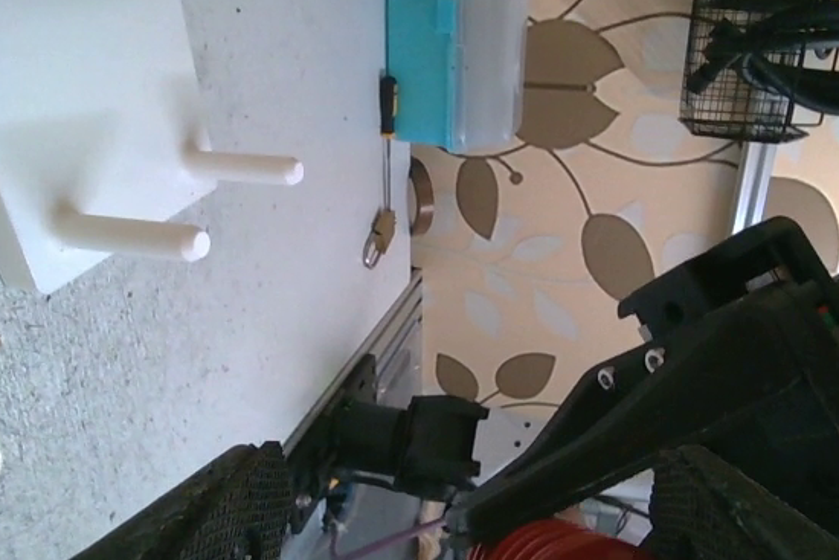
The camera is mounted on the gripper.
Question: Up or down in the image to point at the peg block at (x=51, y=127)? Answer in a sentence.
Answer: To point straight at the peg block at (x=51, y=127), the robot's hand shifts in its camera picture up.

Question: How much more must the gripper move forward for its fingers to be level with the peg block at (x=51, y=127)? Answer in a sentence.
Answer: The gripper's remaining advance to be level with the peg block at (x=51, y=127) is 15.1 cm.

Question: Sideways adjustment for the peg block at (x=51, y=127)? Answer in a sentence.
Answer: To be in line with the peg block at (x=51, y=127), the fingertips should slide 16.2 cm to the left.

